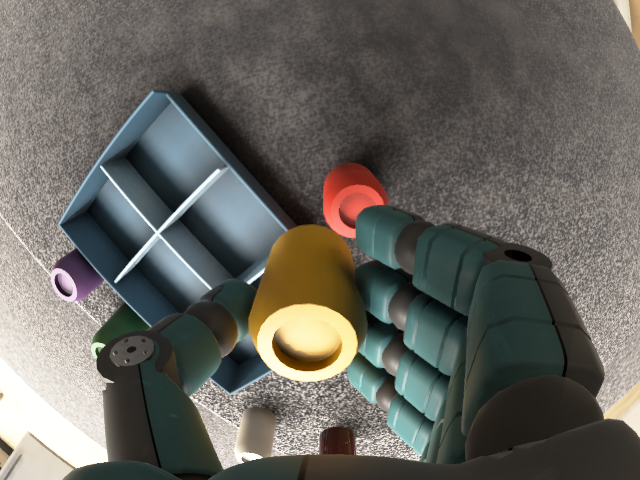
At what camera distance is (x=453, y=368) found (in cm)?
10.2

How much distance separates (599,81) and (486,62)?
179 mm

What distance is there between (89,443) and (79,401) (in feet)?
2.300

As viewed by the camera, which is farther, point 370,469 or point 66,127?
point 66,127

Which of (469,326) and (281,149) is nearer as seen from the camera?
(469,326)

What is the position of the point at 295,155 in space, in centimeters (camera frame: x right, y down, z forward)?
(-2.5, -8.7, 33.0)

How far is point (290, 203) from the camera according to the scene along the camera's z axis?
0.349 m

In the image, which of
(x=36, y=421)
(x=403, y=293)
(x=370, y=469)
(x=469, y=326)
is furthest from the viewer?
(x=36, y=421)

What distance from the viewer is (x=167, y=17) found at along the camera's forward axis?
0.897ft

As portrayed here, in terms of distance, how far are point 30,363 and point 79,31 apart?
7.814 ft

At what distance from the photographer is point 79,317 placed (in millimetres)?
1344

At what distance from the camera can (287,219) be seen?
342 millimetres

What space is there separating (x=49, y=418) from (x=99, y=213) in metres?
2.917

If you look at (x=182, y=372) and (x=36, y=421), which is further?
(x=36, y=421)

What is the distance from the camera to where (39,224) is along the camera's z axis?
14.24 inches

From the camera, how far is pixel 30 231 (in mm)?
366

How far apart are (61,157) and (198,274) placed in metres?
0.256

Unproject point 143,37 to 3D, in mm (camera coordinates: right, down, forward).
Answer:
(-195, -224, 280)

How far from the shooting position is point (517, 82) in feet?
0.957

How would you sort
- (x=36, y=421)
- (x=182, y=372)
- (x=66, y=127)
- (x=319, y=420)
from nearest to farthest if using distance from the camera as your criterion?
(x=182, y=372), (x=66, y=127), (x=319, y=420), (x=36, y=421)

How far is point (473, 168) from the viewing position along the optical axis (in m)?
0.330

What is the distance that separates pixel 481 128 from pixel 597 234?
25.1 centimetres

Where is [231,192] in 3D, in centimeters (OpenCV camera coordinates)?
(-9.4, -5.0, 33.9)
